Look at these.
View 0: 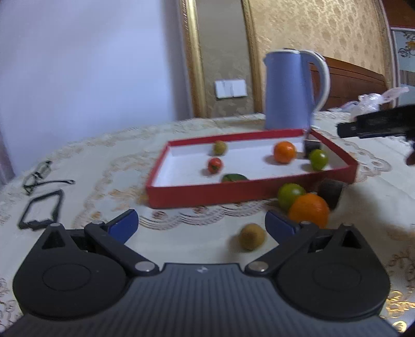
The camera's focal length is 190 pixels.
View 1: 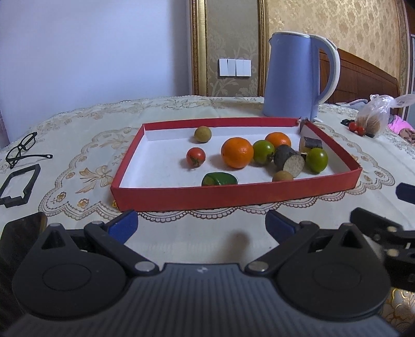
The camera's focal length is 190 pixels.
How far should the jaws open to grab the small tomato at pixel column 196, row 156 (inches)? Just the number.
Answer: 1.0
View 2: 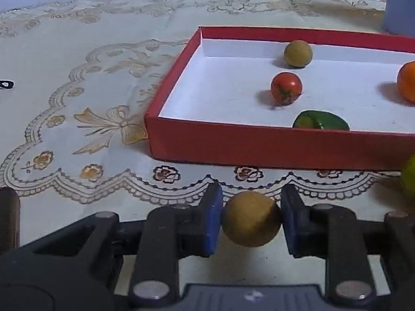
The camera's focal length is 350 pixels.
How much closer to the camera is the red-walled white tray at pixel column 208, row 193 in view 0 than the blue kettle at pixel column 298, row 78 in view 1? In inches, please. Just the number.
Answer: 5.7
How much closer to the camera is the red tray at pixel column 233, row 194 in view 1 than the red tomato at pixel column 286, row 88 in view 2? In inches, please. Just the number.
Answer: 3.4
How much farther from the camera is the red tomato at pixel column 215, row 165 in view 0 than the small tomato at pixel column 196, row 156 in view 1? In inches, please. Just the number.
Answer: 1.9
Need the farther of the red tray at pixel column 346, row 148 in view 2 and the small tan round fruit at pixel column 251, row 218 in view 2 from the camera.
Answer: red tray
